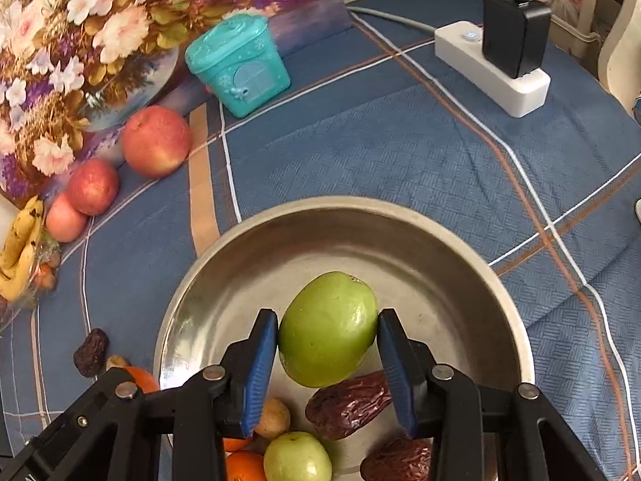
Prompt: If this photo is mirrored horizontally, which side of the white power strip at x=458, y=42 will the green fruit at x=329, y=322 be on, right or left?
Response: right

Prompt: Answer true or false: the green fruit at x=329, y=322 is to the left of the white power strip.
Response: true

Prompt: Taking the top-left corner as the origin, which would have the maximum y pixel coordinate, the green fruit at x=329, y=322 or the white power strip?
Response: the green fruit

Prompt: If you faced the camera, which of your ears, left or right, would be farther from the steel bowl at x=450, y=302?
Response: right

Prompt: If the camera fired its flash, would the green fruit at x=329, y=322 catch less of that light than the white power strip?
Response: no

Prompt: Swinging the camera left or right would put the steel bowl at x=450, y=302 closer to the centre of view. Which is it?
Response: right

